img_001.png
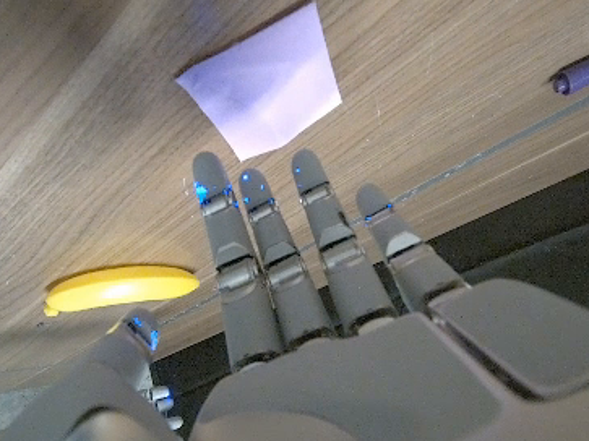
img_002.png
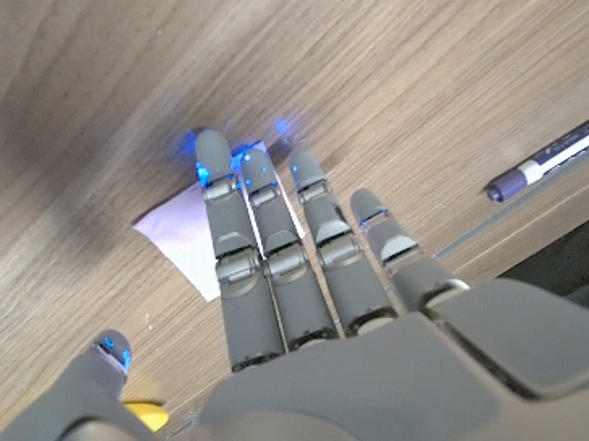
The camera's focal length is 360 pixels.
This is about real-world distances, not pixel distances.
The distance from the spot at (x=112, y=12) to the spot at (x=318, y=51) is 8.1 cm.
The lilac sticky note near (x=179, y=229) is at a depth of 19.3 cm.
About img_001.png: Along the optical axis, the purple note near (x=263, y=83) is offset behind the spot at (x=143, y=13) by 5.4 cm.
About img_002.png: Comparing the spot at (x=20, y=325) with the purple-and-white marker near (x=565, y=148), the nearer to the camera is the spot at (x=20, y=325).
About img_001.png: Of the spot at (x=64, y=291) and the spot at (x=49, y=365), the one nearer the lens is the spot at (x=64, y=291).
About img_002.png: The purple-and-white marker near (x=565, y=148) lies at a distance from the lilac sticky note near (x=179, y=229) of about 30.6 cm.
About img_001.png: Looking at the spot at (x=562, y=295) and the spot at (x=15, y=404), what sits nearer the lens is the spot at (x=562, y=295).
